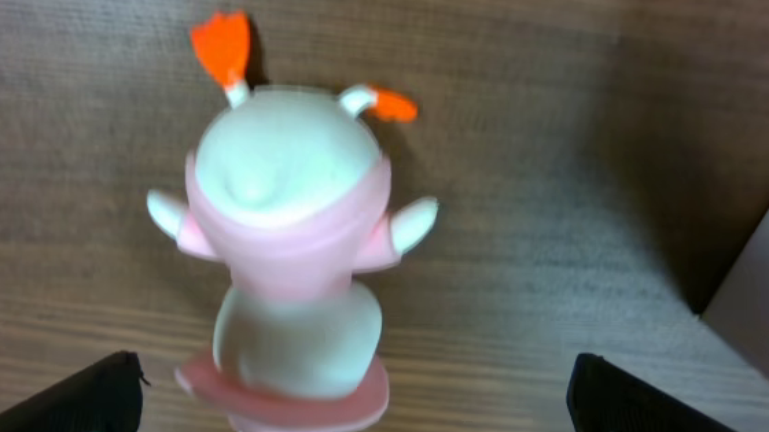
Measured against the claw, the pink toy at (284, 217) lies left.
Aiming the end effector at the pink toy at (284, 217) requires, in the camera image, a move up.
The approach depth from the fingertips to the pink toy at (284, 217) is about 2.0 cm.
